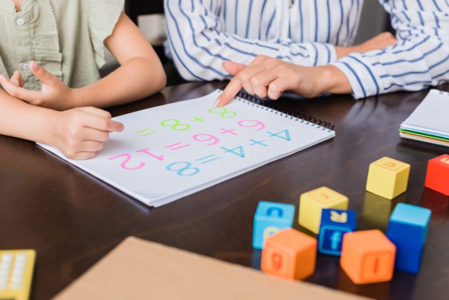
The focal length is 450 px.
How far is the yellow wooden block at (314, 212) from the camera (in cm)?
44.9
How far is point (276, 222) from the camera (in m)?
0.412
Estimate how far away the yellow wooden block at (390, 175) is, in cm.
52.1
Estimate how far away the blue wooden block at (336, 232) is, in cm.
41.2
